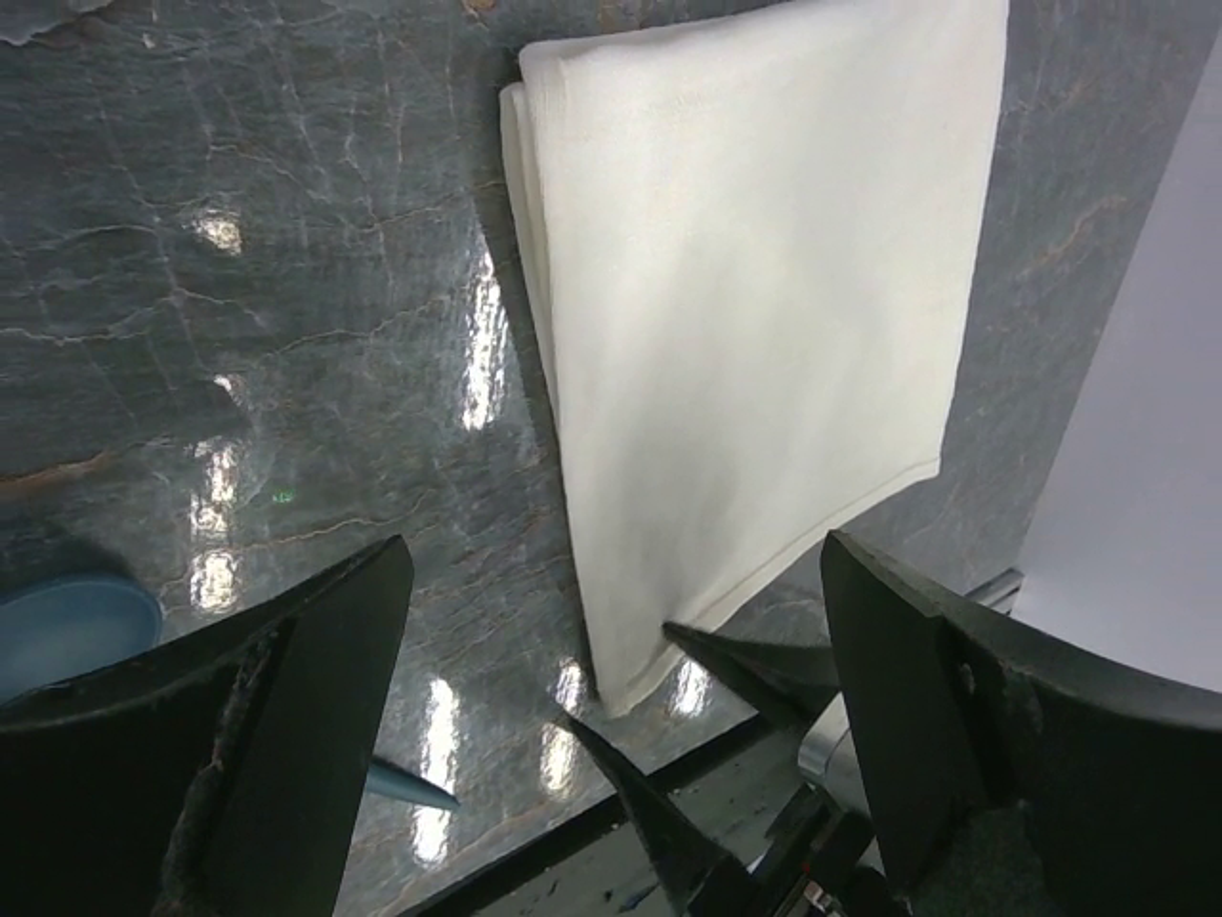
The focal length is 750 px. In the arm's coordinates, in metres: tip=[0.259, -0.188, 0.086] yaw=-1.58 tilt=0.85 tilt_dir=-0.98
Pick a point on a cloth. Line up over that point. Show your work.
Cloth: at (749, 191)
Going straight down, the gripper lands at: (412, 440)
Offset right in the picture: about 0.122 m
Offset up in the picture: about 0.056 m
Picture right, in the arm's axes = (cos(yaw), sin(yaw)) = (cos(-1.58), sin(-1.58)) = (-0.009, -1.000)
Picture up, in the arm's axes = (-sin(yaw), cos(yaw)) = (1.000, -0.009)
Move = offset right * picture right + offset up * picture up = 0.122 * (-0.009, -1.000) + 0.056 * (1.000, -0.009) = (0.055, -0.123) m
Goal = tip + move = (0.259, -0.188) + (0.055, -0.123) = (0.314, -0.311) m
Distance to move = sqrt(0.055^2 + (-0.123)^2) = 0.135 m
Lined up already (within 0.02 m)? 0.135 >= 0.02, so no
